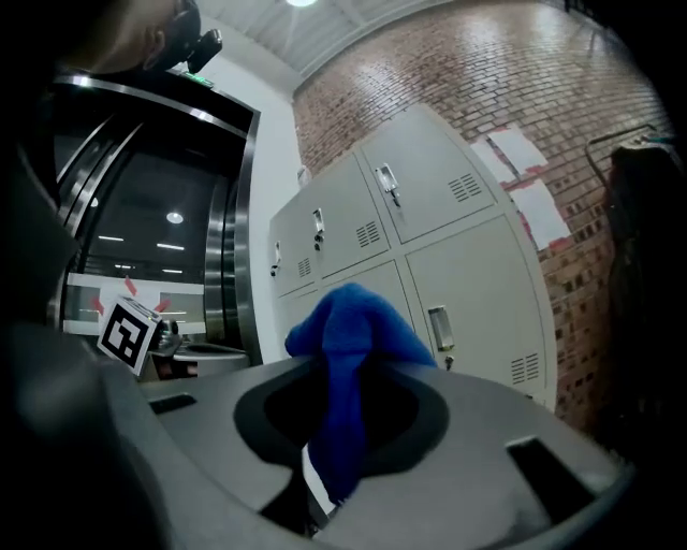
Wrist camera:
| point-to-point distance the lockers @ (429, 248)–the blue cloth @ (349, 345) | 36.1 cm |
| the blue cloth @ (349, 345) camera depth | 8.7 cm |
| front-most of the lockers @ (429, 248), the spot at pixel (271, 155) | the lockers @ (429, 248) |
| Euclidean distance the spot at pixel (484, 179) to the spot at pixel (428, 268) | 26.5 cm |
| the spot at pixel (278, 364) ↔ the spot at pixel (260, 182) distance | 120.3 cm |
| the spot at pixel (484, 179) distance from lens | 28.8 cm |
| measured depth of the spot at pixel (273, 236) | 80.2 cm |
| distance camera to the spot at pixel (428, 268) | 36.6 cm |
